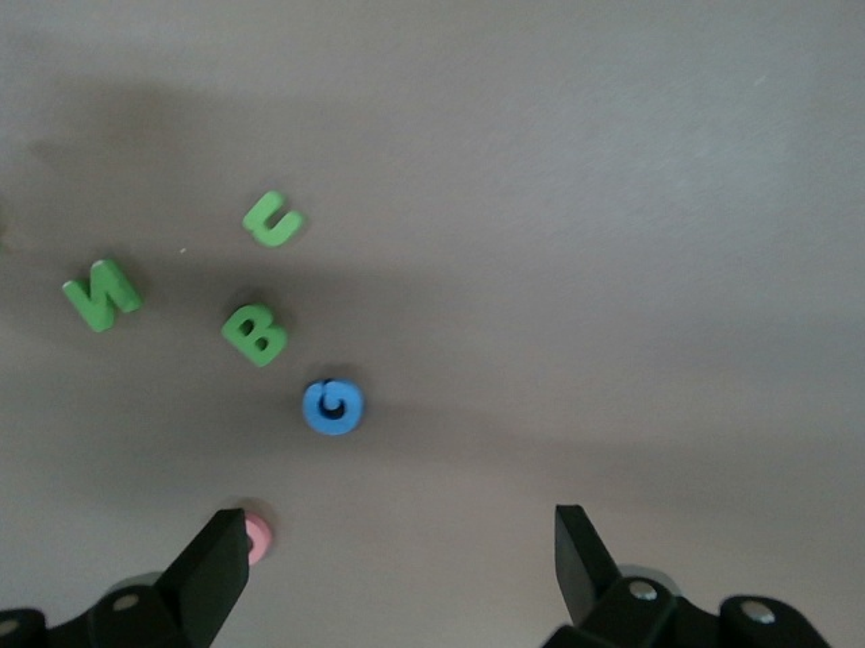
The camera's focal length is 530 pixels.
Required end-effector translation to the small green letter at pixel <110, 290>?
Left 16.3 centimetres, up 6.5 centimetres, forward 12.5 centimetres.
